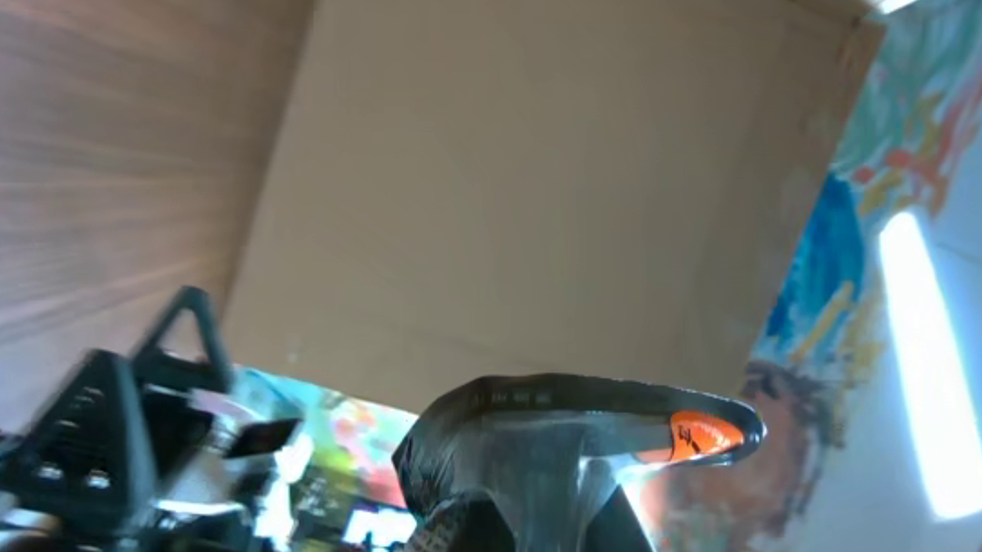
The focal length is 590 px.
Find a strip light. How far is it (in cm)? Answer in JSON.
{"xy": [930, 366], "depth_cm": 195.9}
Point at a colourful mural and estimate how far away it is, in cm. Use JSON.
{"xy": [839, 268], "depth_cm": 232.9}
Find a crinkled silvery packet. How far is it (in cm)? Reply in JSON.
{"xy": [553, 433], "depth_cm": 8.8}
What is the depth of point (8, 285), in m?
0.459
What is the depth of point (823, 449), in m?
2.414
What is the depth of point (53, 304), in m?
0.515
